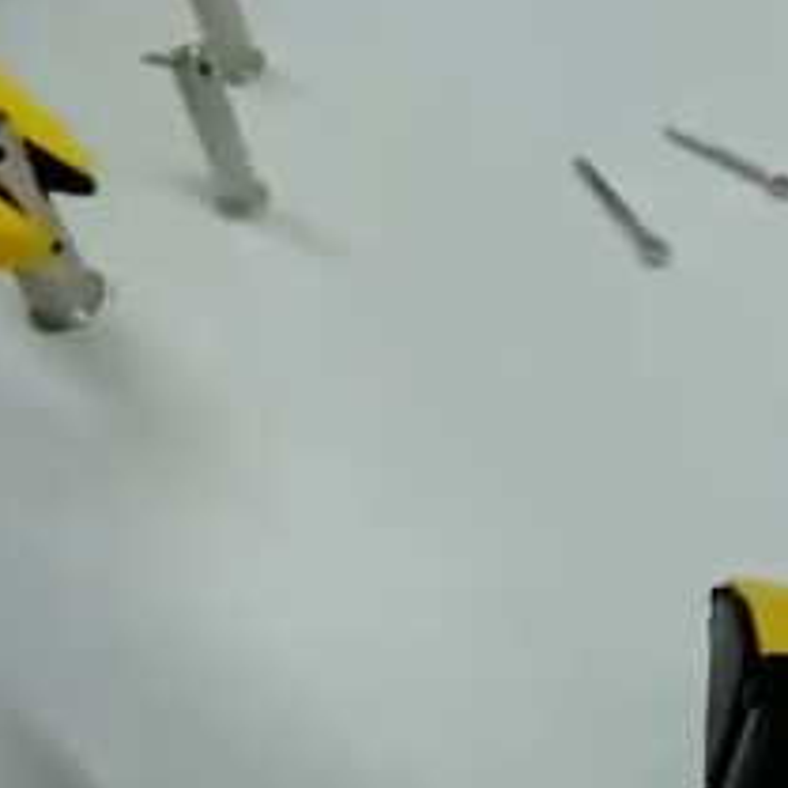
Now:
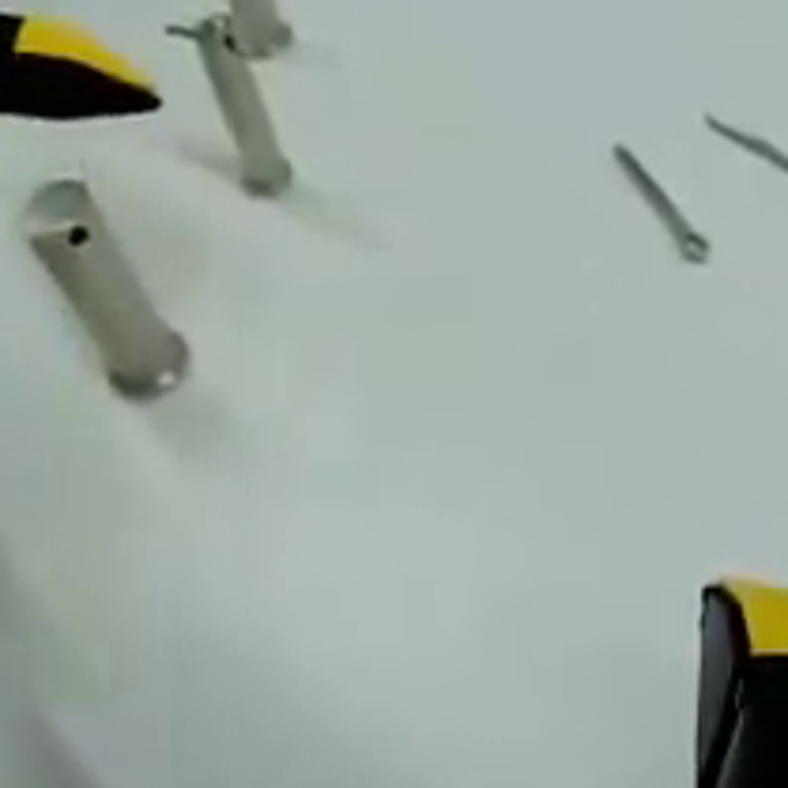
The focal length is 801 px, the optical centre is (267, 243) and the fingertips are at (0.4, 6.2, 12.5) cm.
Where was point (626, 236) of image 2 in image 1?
[592, 247]
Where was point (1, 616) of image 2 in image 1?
out of view
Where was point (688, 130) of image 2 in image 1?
[647, 140]
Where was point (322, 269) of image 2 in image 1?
[297, 285]
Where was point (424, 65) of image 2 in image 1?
[392, 87]
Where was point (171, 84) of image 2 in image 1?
[140, 117]
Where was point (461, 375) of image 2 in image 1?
[432, 381]
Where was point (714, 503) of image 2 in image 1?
[684, 499]
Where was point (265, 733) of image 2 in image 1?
[250, 727]
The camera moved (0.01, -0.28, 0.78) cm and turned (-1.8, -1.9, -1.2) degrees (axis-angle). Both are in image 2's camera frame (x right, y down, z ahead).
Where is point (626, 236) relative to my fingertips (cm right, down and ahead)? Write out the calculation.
Match in image 1: (592, 247)
Lens distortion: too large to triangulate
Depth by eye ≈ 21.1 cm
Right of the camera ≈ 10.2 cm
Down from the camera ≈ -0.2 cm
From the fingertips = (right, down, depth) − fingertips = (10.2, -0.2, 21.1) − (0.4, 6.2, 12.5) = (9.8, -6.4, 8.6) cm
Between the fingers? no
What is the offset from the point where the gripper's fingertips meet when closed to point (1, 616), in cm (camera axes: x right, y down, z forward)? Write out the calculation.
Match in image 1: out of view, so can't triangulate
Depth by eye ≈ 17.8 cm
Right of the camera ≈ -6.7 cm
Down from the camera ≈ 9.4 cm
From the fingertips = (right, down, depth) − fingertips = (-6.7, 9.4, 17.8) − (0.4, 6.2, 12.5) = (-7.1, 3.2, 5.3) cm
Between the fingers? no
